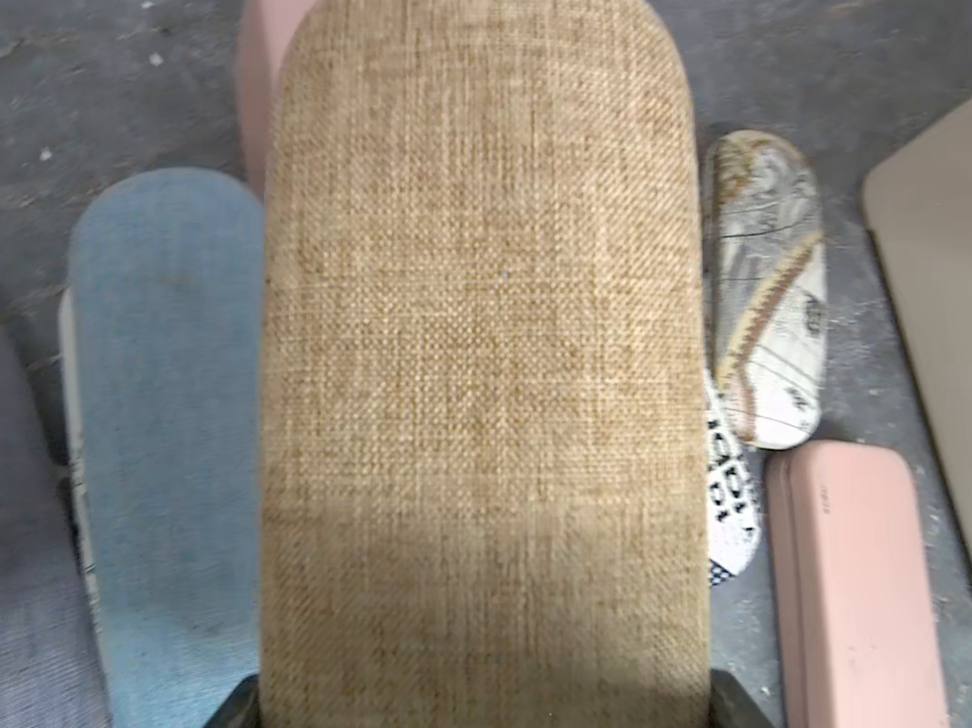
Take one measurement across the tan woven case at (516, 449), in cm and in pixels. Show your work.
Actual size ≈ 5.9 cm
Edge pixels: (261, 449), (704, 449)
Size in the image = 704 - 261 = 443 px
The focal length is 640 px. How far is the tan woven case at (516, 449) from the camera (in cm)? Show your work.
Distance from the camera = focal length · actual size / size in the image = 640 · 5.9 / 443 = 8.5 cm
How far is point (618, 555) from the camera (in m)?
0.08
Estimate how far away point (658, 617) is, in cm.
8.1
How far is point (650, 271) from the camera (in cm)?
8.3
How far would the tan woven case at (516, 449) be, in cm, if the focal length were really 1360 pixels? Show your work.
Distance from the camera = focal length · actual size / size in the image = 1360 · 5.9 / 443 = 18.1 cm
